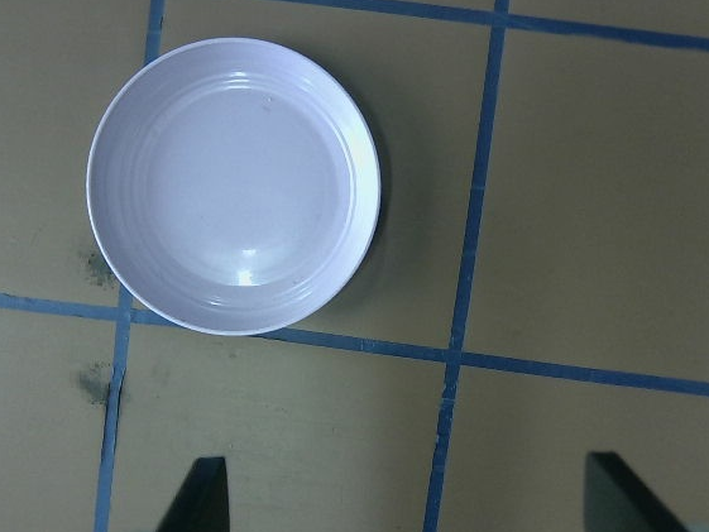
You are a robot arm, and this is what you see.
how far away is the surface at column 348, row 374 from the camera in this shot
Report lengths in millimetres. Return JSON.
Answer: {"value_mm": 426}
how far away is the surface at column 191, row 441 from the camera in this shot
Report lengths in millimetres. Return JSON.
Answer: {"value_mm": 435}
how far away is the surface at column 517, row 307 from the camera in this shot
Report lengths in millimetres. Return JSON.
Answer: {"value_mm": 418}
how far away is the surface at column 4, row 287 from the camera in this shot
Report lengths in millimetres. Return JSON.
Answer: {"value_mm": 434}
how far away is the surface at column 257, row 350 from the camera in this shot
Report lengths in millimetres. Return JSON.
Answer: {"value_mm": 428}
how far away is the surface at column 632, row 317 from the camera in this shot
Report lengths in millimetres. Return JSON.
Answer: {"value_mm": 415}
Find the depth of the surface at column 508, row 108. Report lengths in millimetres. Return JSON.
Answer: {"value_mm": 410}
